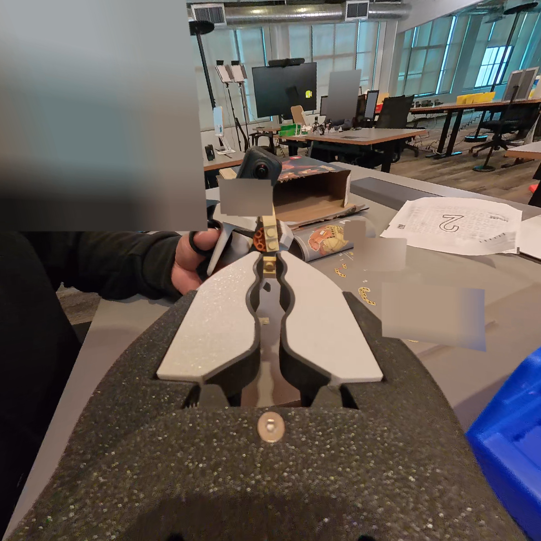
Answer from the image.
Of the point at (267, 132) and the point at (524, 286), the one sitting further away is the point at (267, 132).
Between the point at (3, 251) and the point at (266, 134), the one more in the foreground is the point at (3, 251).
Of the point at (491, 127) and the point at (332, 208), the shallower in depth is the point at (332, 208).
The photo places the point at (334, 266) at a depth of 33.3 cm.
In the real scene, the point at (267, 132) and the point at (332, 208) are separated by 446.2 cm, point to point.
